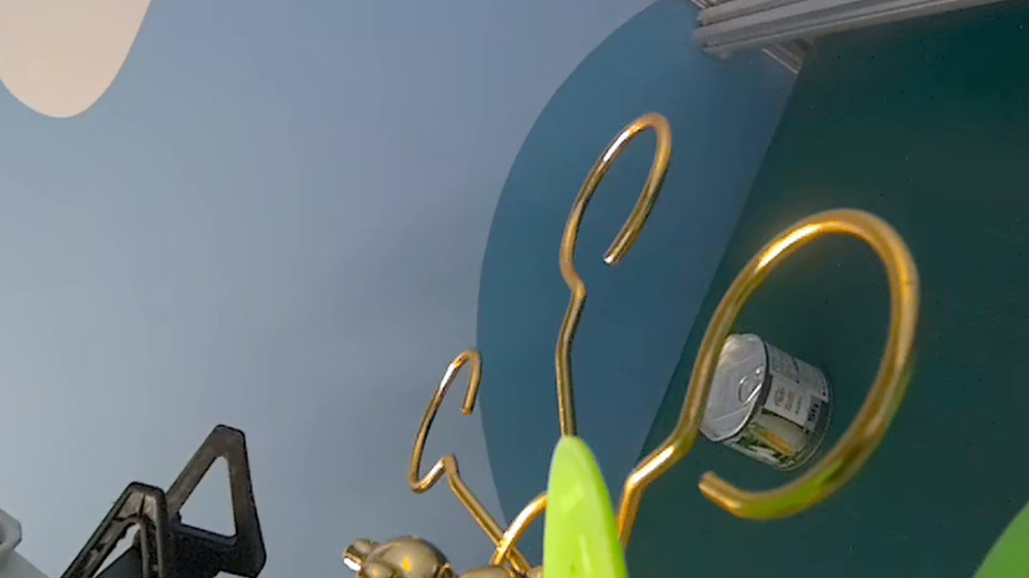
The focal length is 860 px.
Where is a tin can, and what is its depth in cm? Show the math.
Pixel: (767, 405)
Edge pixels: (747, 453), (789, 354)
Span in the image = √((789 - 747)² + (453 - 354)²) = 108 px
Physical span ≈ 6.8 cm
Distance = focal length · physical span / span in the image = 860 · 6.8 / 108 = 54.1 cm
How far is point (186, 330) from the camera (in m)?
0.691
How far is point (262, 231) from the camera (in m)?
0.701
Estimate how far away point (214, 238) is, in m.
0.689
